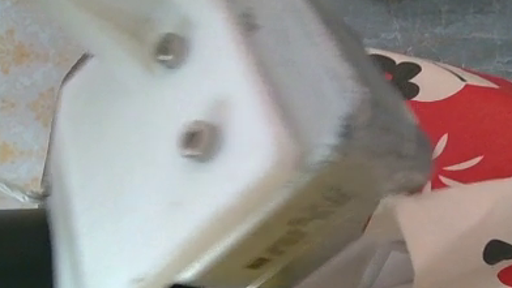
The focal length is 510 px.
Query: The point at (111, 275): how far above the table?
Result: 28 cm
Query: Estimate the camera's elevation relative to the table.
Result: 32 cm
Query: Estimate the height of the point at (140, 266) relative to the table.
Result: 28 cm
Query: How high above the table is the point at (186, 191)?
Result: 28 cm
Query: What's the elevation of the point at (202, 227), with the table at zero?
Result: 28 cm
